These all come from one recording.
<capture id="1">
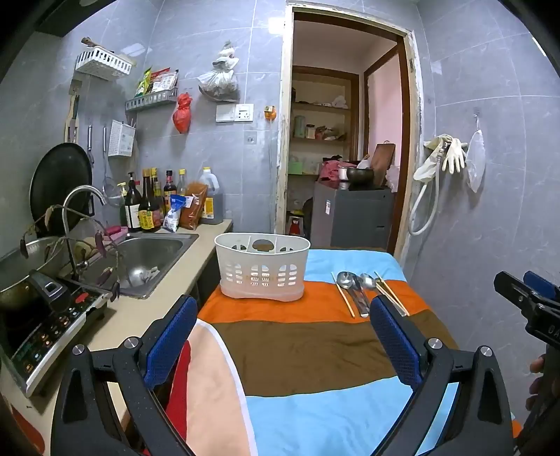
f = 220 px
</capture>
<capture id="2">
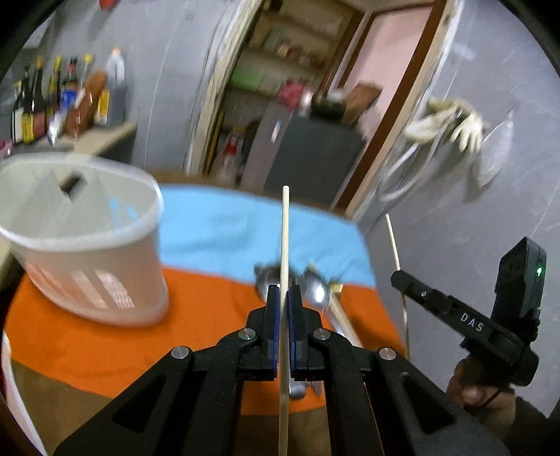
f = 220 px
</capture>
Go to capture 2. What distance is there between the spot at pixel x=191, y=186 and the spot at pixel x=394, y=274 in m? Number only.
0.309
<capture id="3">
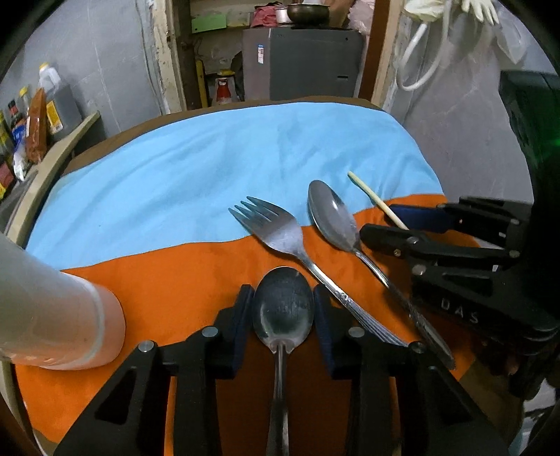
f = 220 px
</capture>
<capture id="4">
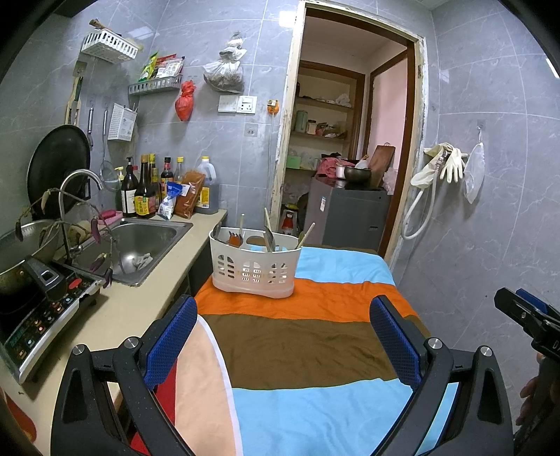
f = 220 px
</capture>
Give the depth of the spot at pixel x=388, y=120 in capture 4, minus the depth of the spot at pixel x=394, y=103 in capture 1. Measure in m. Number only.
0.202
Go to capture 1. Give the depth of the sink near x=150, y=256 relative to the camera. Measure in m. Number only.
0.774
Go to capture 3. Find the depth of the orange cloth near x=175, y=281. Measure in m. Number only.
0.121
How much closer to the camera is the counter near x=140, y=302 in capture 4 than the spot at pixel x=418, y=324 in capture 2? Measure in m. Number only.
0.287
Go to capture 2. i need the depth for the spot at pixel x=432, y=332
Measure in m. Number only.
0.584
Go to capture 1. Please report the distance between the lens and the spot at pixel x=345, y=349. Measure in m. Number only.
0.318
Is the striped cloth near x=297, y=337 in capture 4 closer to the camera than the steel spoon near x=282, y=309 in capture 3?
No.
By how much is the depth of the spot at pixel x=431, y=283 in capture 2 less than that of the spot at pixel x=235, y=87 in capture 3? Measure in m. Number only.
0.635
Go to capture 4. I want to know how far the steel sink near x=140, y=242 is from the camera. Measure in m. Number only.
0.760
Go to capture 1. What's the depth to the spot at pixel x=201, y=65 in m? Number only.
0.752
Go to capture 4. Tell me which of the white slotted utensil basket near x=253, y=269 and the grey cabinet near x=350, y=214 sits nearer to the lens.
white slotted utensil basket
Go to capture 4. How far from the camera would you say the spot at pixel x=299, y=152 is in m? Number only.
2.204
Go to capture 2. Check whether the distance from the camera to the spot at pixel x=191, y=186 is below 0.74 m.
Yes.
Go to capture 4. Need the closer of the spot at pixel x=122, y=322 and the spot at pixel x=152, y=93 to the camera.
spot at pixel x=122, y=322
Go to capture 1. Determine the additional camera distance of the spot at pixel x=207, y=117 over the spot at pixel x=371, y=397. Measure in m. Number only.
0.634
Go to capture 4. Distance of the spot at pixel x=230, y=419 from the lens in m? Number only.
0.200
